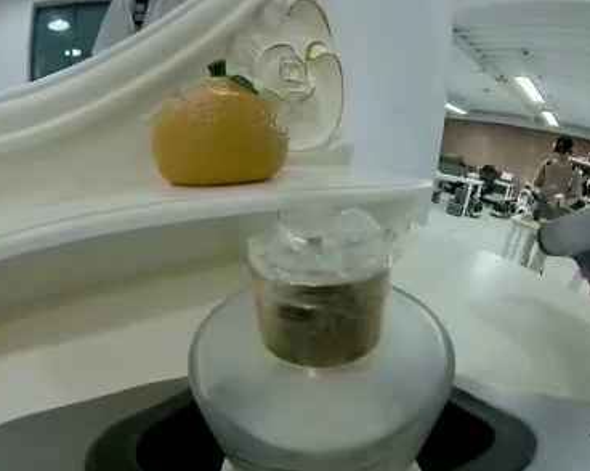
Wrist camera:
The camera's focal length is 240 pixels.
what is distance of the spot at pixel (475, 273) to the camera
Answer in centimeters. around 23.5 cm
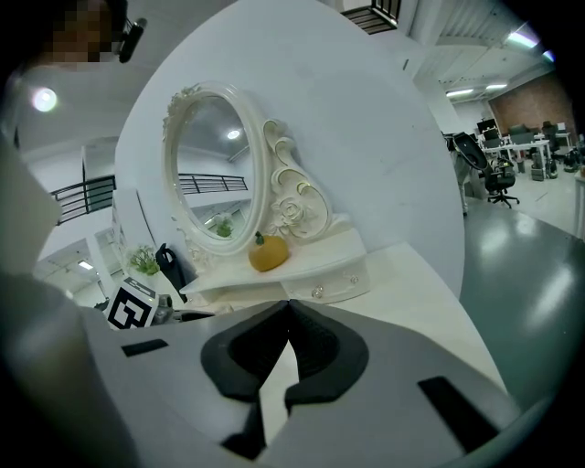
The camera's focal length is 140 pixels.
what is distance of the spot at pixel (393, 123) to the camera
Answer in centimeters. around 23.2 cm
